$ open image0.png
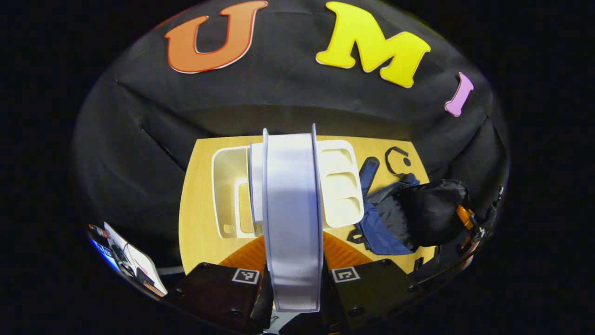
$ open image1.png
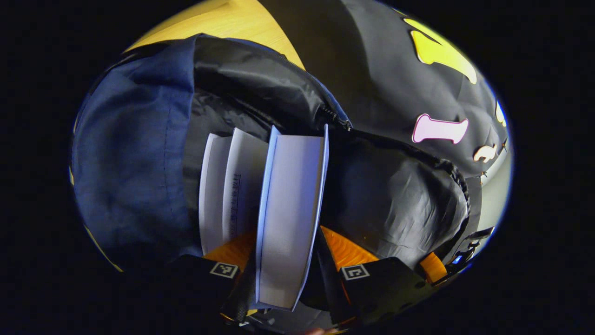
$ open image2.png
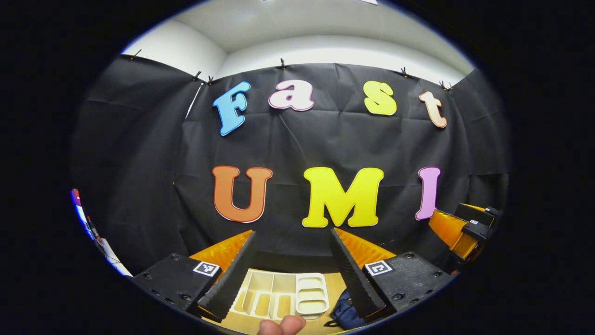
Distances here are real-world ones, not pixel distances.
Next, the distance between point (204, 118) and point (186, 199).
520 mm
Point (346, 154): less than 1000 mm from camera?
yes
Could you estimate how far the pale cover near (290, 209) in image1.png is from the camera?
83 mm
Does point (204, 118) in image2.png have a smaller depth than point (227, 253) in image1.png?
no
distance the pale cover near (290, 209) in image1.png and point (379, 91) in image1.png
447 mm
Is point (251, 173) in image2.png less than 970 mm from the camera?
yes
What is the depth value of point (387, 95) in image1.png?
324 mm
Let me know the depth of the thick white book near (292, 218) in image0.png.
99 mm
